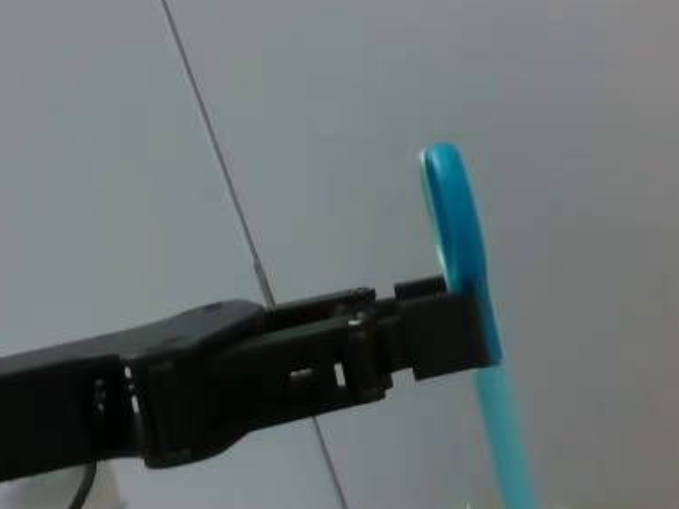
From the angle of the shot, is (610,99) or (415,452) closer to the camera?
(610,99)

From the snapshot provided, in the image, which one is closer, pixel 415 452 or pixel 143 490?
pixel 415 452

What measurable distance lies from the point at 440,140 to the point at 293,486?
0.241 m

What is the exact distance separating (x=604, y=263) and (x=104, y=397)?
295 mm

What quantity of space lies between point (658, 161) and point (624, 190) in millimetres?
20

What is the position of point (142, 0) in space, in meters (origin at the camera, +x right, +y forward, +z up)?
(-0.111, 0.611, 0.143)

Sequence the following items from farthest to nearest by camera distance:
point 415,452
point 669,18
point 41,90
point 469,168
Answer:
point 41,90, point 415,452, point 469,168, point 669,18

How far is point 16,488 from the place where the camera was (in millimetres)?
287

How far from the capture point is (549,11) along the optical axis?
46.4cm

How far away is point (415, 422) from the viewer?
0.570 metres

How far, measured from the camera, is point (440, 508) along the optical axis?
575 mm

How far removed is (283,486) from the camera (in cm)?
64.5

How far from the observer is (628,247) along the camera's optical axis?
18.63 inches

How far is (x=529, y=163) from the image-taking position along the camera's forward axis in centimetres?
48.9

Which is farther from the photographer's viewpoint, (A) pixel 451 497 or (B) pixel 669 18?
(A) pixel 451 497

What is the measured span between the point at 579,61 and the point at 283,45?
0.163 meters

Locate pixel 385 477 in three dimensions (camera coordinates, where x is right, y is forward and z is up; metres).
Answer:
(0.025, 0.593, -0.122)

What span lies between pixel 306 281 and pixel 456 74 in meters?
0.152

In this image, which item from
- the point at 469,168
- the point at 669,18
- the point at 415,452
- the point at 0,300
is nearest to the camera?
the point at 669,18

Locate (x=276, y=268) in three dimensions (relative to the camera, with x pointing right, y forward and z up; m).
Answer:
(-0.035, 0.602, -0.008)

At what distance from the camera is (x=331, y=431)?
1.997 feet

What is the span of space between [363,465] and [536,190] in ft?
0.650

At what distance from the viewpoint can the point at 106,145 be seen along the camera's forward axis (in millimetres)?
664
